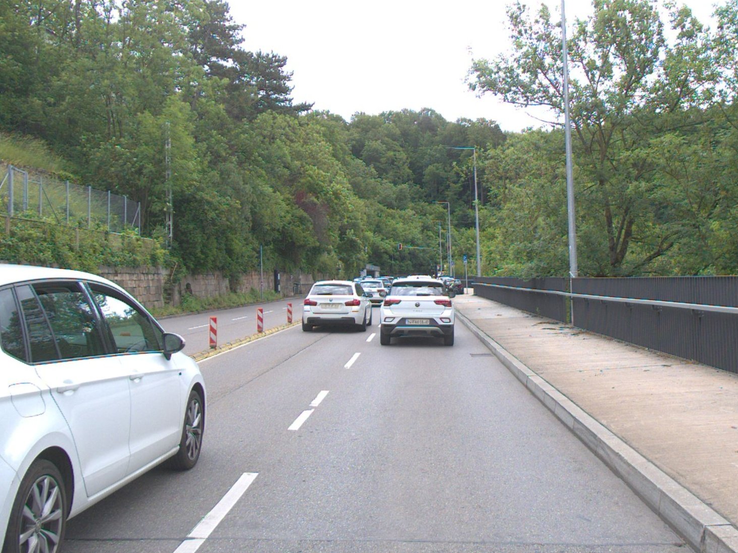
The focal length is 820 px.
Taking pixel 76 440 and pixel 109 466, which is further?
pixel 109 466

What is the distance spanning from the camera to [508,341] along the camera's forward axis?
18.4 m

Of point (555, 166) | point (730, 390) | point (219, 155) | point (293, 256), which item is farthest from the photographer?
point (293, 256)

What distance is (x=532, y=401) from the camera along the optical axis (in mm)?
10738

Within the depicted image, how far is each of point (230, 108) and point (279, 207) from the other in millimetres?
11793

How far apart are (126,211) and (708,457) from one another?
3930 cm

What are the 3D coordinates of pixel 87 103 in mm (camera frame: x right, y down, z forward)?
(-15704, -9200, 46665)

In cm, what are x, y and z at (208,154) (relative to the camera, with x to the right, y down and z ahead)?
(-987, -721, 5128)

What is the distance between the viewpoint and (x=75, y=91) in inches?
1677

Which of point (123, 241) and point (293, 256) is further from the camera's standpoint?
point (293, 256)

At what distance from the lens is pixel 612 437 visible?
7351 millimetres

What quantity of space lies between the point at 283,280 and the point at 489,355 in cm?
5393

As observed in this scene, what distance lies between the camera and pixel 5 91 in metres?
45.6

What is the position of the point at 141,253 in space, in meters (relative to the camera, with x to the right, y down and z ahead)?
(-9.48, -0.91, 34.74)

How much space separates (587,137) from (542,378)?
1897 cm

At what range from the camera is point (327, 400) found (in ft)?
34.7

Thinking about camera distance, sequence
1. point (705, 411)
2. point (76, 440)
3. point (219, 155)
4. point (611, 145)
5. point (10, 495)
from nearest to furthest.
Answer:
1. point (10, 495)
2. point (76, 440)
3. point (705, 411)
4. point (611, 145)
5. point (219, 155)

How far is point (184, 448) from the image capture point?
6.40 meters

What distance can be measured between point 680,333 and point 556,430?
5.66m

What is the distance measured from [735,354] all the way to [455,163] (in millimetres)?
25677

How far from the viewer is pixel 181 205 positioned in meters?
42.4

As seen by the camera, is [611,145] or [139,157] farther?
[139,157]

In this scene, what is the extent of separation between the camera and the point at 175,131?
39.8 m
